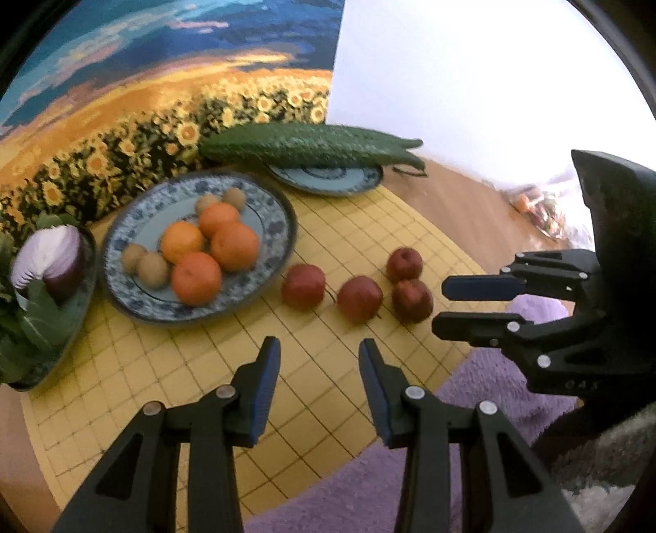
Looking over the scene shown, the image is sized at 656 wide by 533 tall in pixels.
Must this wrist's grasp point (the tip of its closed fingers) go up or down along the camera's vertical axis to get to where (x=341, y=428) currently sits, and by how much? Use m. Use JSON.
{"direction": "down", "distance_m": 0.056}

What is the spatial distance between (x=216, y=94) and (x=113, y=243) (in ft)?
0.628

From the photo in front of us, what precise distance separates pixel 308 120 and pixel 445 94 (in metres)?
0.231

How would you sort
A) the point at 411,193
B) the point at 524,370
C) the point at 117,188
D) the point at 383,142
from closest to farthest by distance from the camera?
the point at 524,370 → the point at 117,188 → the point at 383,142 → the point at 411,193

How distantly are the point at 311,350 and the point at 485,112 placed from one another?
461 millimetres

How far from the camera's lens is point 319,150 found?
0.241 meters

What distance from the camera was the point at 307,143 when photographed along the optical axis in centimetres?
23.4

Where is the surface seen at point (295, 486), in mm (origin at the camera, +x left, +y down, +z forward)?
(12, 119, 109)

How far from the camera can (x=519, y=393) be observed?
0.478 ft

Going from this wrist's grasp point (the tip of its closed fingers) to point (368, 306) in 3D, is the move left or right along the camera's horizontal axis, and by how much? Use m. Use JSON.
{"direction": "right", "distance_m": 0.033}

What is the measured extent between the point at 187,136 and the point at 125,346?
0.745 feet

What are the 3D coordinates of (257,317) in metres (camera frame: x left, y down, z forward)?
(0.041, 0.026, 0.168)

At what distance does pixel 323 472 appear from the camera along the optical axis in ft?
0.380

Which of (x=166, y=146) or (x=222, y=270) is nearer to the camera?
(x=222, y=270)

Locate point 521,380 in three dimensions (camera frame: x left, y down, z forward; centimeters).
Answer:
(-18.0, 8.8, 15.3)

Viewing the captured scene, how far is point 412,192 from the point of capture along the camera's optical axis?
30.7 centimetres

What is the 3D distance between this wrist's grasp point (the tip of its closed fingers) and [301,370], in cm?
3.2

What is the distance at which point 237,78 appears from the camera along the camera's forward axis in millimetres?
205

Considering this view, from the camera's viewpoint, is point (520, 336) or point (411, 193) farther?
point (411, 193)

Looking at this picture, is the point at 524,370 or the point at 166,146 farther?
the point at 166,146

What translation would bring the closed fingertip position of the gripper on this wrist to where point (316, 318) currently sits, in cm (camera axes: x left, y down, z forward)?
(0.0, -0.8, 4.4)

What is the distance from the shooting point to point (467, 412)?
0.065 meters

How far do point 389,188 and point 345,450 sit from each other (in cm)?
29.2

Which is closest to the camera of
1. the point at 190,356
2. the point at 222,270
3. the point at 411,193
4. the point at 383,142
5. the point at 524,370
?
the point at 524,370

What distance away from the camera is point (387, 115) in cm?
33.5

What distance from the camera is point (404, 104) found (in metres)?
0.314

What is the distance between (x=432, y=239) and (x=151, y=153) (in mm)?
322
